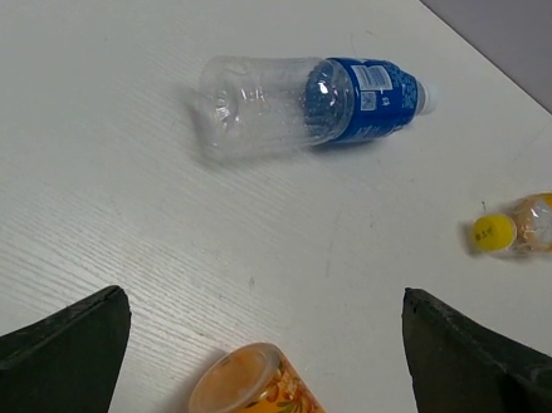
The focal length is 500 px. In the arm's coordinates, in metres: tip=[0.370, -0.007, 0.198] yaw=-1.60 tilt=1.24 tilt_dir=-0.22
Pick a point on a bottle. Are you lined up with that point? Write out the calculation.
Bottle: at (253, 407)
Going straight down, the gripper lands at: (131, 348)
Error right in the image ≈ 0.050 m
Error up in the image ≈ -0.034 m
Image right, in the arm's axes = (cos(yaw), sin(yaw)) = (cos(-1.60), sin(-1.60)) = (-0.029, -1.000)
Image up, in the arm's axes = (-sin(yaw), cos(yaw)) = (1.000, -0.029)
Move = error right × image right + error up × image up = 0.050 × (-0.029, -1.000) + (-0.034) × (1.000, -0.029) = (-0.035, -0.049) m
Target = tip + move = (0.370, -0.007) + (-0.035, -0.049) = (0.335, -0.056) m
Length of the move = √((-0.035)² + (-0.049)²) = 0.060 m
Lined up (within 0.02 m)? 0.060 ≥ 0.02, so no
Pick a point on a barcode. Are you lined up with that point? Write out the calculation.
Barcode: at (372, 78)
Going straight down, the gripper lands at: (131, 348)
Error right in the image ≈ 0.140 m
Error up in the image ≈ 0.195 m
Image right, in the arm's axes = (cos(yaw), sin(yaw)) = (cos(-1.60), sin(-1.60)) = (-0.029, -1.000)
Image up, in the arm's axes = (-sin(yaw), cos(yaw)) = (1.000, -0.029)
Move = error right × image right + error up × image up = 0.140 × (-0.029, -1.000) + 0.195 × (1.000, -0.029) = (0.191, -0.146) m
Target = tip + move = (0.370, -0.007) + (0.191, -0.146) = (0.561, -0.153) m
Length of the move = √(0.191² + (-0.146)²) = 0.240 m
Lined up (within 0.02 m)? 0.240 ≥ 0.02, so no
